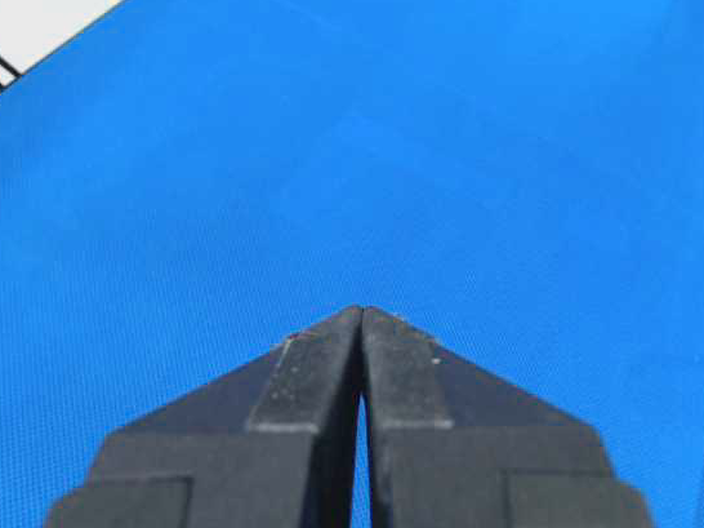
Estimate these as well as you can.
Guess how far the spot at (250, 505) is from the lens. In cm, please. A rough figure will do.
8 cm
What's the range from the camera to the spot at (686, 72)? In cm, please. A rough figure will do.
41 cm
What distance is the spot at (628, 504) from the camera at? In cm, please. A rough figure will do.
8 cm
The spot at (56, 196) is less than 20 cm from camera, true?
Nope
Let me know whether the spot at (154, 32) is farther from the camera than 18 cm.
Yep
